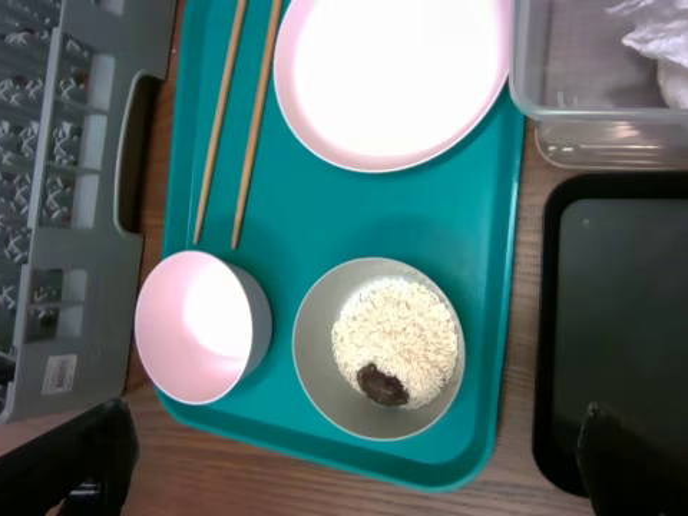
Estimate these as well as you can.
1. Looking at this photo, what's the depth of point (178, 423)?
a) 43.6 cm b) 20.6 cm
a
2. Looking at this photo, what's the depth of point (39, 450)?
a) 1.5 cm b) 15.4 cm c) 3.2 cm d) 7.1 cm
d
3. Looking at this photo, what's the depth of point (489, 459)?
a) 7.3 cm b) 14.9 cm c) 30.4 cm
c
